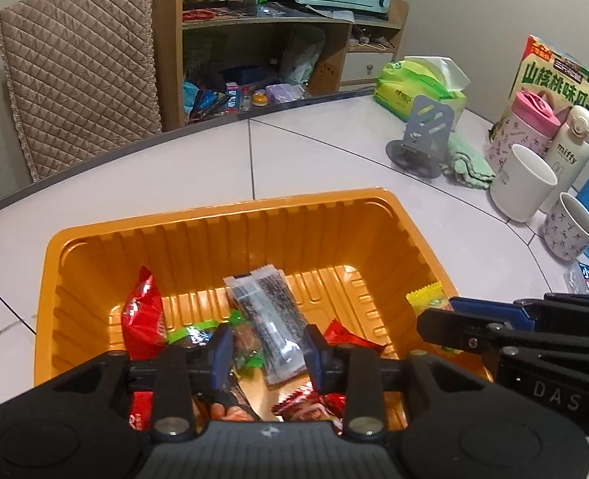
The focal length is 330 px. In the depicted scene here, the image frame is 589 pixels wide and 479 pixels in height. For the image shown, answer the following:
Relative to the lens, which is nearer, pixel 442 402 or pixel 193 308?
pixel 442 402

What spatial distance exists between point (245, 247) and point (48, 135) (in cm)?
84.6

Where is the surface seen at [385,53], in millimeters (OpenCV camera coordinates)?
(374, -739, 1133)

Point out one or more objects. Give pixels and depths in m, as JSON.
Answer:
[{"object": "orange tray", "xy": [206, 244], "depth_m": 0.236}, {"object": "black-speckled bar", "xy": [266, 311], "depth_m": 0.230}, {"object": "red packet", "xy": [142, 319], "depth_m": 0.193}]

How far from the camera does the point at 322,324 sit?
258 millimetres

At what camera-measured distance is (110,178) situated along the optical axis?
1.091ft

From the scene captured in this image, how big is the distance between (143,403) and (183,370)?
0.128 m

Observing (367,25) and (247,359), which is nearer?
(247,359)

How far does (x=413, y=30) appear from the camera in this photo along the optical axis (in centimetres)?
105.0

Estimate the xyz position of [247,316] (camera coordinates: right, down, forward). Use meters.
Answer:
(-0.033, 0.055, 0.229)

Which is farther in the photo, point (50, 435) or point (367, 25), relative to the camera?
point (367, 25)

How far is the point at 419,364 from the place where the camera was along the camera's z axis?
0.281ft

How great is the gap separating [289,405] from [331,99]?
1.610ft

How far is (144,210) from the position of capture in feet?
1.014

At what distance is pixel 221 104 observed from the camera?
3.025 feet

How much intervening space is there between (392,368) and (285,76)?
1252mm

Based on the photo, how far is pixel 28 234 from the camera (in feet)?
0.861

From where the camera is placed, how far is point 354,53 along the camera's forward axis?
3.410ft
